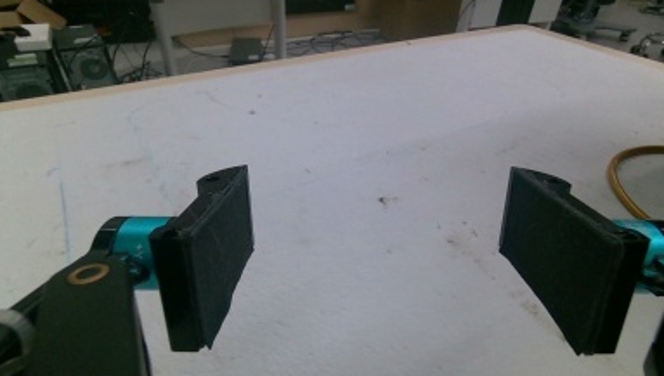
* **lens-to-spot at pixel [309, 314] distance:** 17.8 centimeters
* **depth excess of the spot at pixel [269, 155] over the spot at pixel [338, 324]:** 11.3 centimeters
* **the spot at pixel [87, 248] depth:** 20.2 centimeters
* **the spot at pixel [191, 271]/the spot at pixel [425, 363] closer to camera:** the spot at pixel [191, 271]
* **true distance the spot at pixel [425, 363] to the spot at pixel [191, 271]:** 12.6 centimeters
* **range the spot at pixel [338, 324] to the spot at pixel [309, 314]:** 1.5 centimeters
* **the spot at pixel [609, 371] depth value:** 15.9 centimeters
